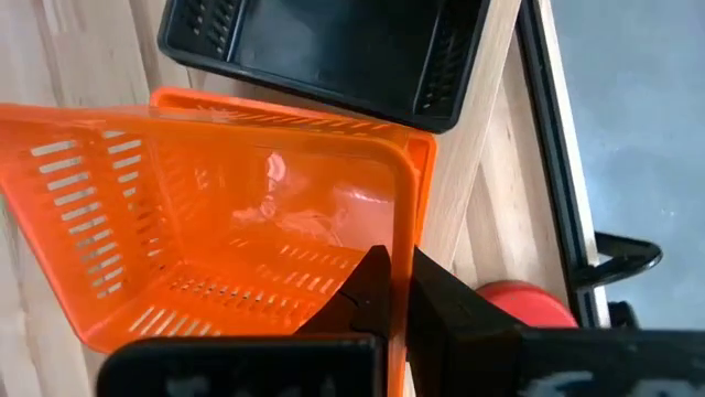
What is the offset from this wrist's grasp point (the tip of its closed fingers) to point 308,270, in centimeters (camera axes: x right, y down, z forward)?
(-3.6, 1.8, 7.2)

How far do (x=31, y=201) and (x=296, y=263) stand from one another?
0.363ft

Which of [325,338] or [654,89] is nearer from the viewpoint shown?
[325,338]

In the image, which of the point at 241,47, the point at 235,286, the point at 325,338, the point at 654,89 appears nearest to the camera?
the point at 325,338

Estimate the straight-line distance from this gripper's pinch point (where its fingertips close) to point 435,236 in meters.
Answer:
0.152

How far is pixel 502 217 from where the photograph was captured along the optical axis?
404 mm

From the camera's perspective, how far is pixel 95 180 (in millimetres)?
157

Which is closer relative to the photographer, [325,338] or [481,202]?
[325,338]

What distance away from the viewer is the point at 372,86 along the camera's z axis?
240 millimetres

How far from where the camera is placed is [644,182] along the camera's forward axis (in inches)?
46.59

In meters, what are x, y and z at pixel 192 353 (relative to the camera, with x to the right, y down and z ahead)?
(-0.016, 0.015, 0.034)

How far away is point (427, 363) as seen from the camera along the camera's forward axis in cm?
6.9

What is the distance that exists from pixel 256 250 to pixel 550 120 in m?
0.351

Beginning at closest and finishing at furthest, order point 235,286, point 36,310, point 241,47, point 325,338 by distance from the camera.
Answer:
point 325,338
point 235,286
point 241,47
point 36,310

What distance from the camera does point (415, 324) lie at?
0.078 meters

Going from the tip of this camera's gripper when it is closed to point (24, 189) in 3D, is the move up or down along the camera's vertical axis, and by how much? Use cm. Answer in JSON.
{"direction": "up", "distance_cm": 2.2}

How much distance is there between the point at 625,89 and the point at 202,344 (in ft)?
4.959

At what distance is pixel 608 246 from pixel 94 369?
60.0 centimetres

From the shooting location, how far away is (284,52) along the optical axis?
0.791ft

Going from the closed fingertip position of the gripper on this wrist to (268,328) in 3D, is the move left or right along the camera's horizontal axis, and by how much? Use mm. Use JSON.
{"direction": "left", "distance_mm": 52}

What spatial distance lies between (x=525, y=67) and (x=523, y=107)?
4.4 cm

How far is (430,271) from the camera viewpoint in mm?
84

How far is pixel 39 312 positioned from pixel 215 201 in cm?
36.2

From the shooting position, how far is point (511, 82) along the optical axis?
397 mm

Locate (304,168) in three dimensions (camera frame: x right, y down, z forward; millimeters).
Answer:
(-26, -15, 172)

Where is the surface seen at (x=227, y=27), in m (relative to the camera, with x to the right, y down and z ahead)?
(-0.081, -0.106, 0.218)
